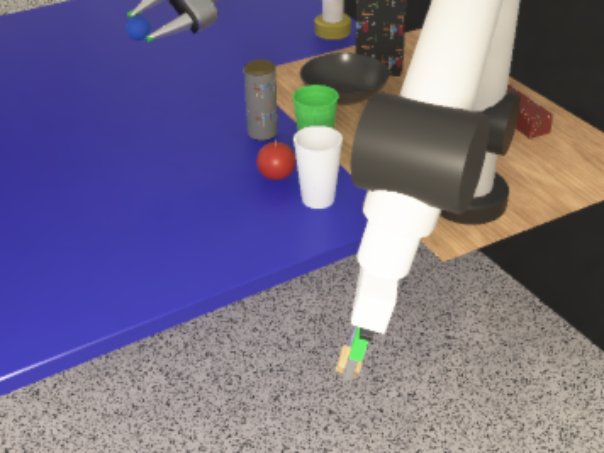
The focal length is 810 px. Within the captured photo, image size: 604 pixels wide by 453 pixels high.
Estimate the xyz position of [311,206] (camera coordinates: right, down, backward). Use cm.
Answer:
(1.4, -3.1, -123.4)

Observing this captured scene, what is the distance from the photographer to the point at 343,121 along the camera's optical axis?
143.7 cm

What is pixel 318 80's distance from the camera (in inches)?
60.24

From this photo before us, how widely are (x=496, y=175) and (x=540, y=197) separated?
0.08 m

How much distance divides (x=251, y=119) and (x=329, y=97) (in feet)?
0.45

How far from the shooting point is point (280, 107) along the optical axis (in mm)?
1479

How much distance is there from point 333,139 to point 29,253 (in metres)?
0.47

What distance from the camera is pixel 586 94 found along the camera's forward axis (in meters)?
1.65

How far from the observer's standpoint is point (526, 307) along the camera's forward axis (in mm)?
1992

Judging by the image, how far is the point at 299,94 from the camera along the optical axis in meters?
1.34

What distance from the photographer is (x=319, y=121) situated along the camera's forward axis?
1.31 metres

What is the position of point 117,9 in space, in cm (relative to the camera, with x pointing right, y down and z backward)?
(-43.4, -51.2, -186.2)

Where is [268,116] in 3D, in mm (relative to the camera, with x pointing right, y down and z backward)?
(-56, -187, -1359)

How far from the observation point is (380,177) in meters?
0.70

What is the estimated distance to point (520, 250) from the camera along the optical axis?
6.605 feet

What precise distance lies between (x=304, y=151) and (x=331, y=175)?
61 millimetres
